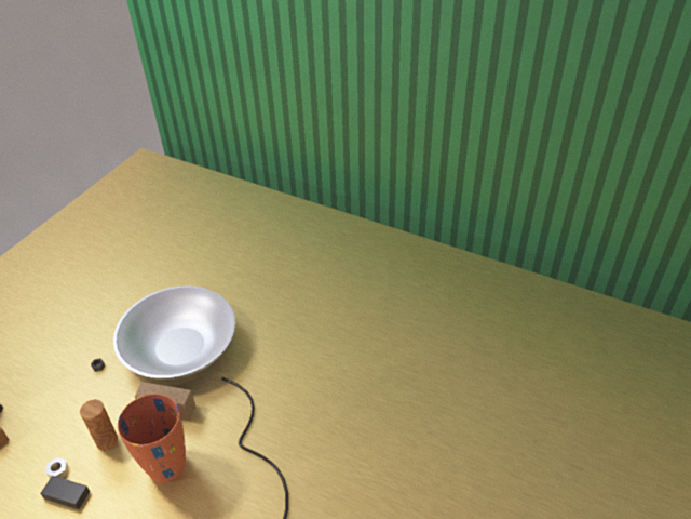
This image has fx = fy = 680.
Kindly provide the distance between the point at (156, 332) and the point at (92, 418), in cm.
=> 23.4 cm
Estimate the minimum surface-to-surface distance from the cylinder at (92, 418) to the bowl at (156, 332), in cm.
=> 7.9 cm
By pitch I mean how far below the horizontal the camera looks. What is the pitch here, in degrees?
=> 43°
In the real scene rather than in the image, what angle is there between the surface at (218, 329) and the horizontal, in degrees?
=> 35°
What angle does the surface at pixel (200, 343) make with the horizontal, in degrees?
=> 1°
